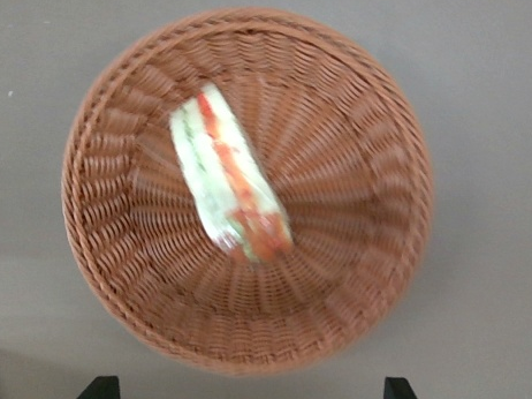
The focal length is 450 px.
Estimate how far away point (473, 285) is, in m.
0.427
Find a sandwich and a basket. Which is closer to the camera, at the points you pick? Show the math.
Sandwich: pixel (230, 177), depth ≈ 29.7 cm
Basket: pixel (372, 246), depth ≈ 39.6 cm
Comparison: 29.7 < 39.6
Closer: sandwich
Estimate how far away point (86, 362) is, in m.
0.452
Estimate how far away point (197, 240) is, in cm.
39.7
